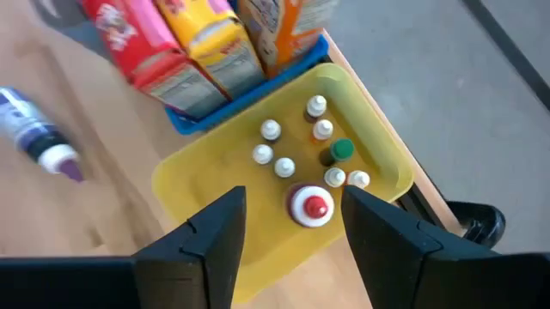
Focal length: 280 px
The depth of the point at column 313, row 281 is 27.5 cm.
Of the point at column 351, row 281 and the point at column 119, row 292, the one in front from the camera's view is the point at column 119, row 292.
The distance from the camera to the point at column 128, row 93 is 29.9 cm.
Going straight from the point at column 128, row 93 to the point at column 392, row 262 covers 30.7 cm.
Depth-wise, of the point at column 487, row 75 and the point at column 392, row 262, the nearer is the point at column 392, row 262.
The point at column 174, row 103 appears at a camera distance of 22.1 cm.
